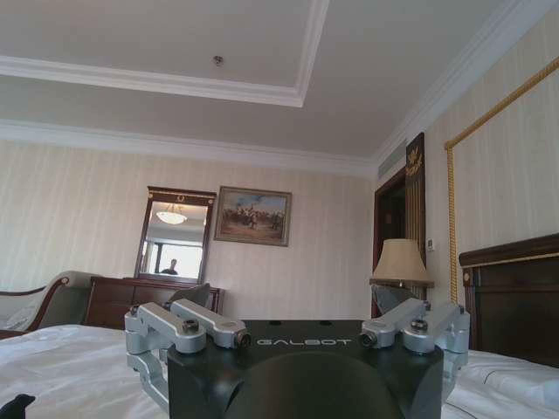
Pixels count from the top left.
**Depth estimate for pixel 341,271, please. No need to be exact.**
Somewhere near 3.6 metres.

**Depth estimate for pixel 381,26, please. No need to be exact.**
Somewhere near 2.1 metres.

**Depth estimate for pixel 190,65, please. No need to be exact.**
Somewhere near 2.7 metres.

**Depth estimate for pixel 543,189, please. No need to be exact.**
Somewhere near 1.5 metres.

